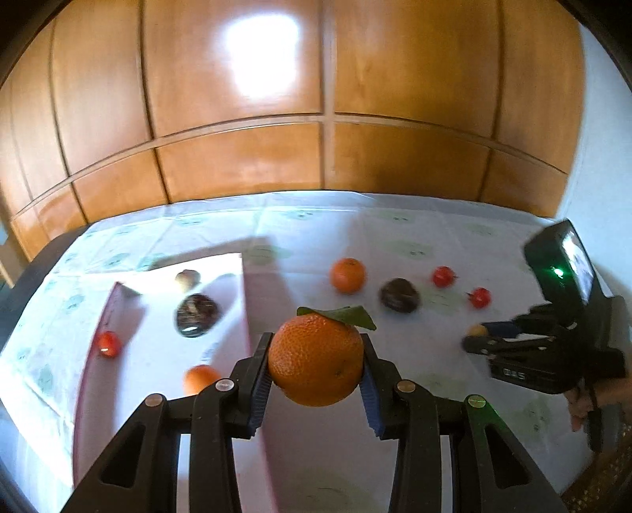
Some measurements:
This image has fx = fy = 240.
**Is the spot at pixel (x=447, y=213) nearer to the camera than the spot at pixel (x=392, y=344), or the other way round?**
The spot at pixel (x=392, y=344)

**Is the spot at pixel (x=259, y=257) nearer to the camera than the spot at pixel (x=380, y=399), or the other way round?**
The spot at pixel (x=380, y=399)

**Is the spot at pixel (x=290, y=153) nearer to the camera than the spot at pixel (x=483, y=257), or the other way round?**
The spot at pixel (x=483, y=257)

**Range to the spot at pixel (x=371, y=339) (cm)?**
22.5 centimeters

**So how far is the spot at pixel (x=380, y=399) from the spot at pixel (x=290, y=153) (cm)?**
47.0 centimeters

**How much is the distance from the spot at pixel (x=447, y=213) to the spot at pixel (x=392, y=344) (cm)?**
33.6 centimeters

